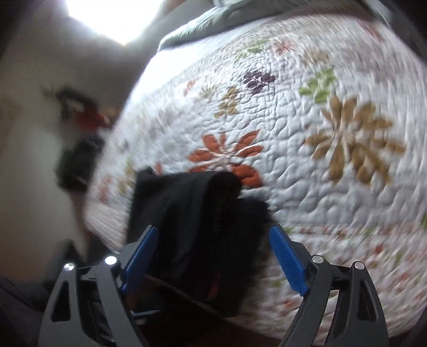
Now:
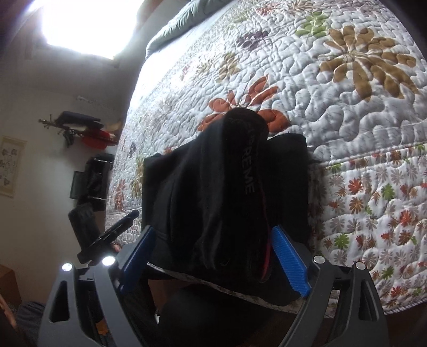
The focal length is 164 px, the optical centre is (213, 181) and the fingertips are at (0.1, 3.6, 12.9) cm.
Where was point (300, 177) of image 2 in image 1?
[255, 232]
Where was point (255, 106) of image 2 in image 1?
[240, 158]
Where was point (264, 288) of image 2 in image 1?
[213, 303]
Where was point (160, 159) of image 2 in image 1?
[152, 179]
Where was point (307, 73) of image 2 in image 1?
[292, 143]
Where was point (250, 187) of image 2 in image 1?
[216, 231]
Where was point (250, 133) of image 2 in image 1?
[228, 187]
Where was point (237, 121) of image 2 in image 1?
[220, 178]
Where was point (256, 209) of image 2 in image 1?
[216, 247]
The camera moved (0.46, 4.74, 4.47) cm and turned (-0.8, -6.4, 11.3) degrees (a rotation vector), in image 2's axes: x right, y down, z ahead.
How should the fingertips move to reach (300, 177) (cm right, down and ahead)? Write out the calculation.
In image 1: (255, 232)
Lens distortion: too large to triangulate
Estimated depth ≈ 12.4 cm
Right of the camera ≈ 7.3 cm
Down from the camera ≈ -0.3 cm
Offset = (right, down, depth) − fingertips = (7.3, -0.3, 12.4) − (0.1, 3.6, 12.9) = (7.2, -3.9, -0.5) cm
Would the fingertips close on that exact spot? no
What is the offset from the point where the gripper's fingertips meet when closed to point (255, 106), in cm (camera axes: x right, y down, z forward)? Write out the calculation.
In image 1: (240, 158)
Lens distortion: too large to triangulate
Estimated depth ≈ 18.4 cm
Right of the camera ≈ 5.3 cm
Down from the camera ≈ -9.3 cm
Offset = (right, down, depth) − fingertips = (5.3, -9.3, 18.4) − (0.1, 3.6, 12.9) = (5.2, -12.9, 5.5) cm
Would the fingertips close on that exact spot? no
